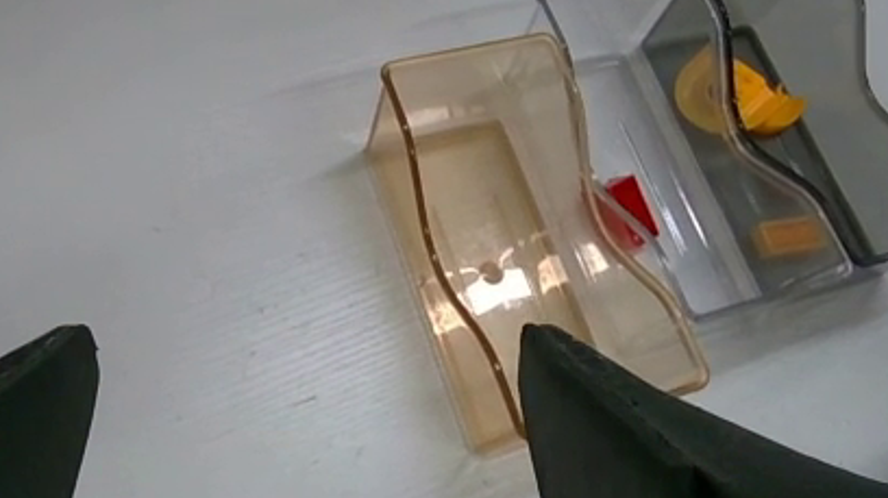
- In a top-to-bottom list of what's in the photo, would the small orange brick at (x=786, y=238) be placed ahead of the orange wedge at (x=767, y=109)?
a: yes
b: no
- b
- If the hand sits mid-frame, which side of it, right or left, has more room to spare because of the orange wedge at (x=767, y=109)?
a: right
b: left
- b
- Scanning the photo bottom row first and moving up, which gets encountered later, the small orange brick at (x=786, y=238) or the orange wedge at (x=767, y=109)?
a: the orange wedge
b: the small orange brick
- a
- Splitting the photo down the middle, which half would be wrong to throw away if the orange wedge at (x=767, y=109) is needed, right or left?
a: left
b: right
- b
